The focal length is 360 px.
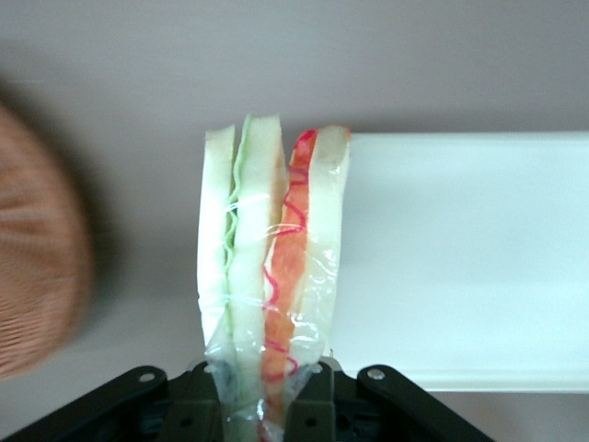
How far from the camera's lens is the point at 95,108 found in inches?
11.01

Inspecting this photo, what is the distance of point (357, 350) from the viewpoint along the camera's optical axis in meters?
0.359

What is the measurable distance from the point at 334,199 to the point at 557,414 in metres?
0.436

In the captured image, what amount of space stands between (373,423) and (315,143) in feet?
0.299

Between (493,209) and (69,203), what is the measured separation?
354 mm

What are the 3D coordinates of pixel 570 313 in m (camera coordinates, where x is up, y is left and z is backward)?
(-0.084, -0.263, -0.341)

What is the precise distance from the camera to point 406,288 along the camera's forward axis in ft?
1.097

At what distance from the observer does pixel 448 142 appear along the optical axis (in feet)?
0.939

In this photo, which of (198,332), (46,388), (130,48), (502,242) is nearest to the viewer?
(130,48)

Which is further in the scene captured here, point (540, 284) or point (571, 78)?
point (540, 284)

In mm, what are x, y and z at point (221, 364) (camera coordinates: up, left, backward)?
(-44, 24, -113)

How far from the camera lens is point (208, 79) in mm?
272

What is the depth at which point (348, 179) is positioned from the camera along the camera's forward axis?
297 mm

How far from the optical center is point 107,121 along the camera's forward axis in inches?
11.16

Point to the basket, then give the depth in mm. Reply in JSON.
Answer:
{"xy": [37, 267], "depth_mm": 315}

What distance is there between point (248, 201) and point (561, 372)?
16.22 inches

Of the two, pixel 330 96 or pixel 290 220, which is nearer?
pixel 290 220

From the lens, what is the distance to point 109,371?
372 millimetres

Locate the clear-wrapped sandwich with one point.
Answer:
(271, 267)
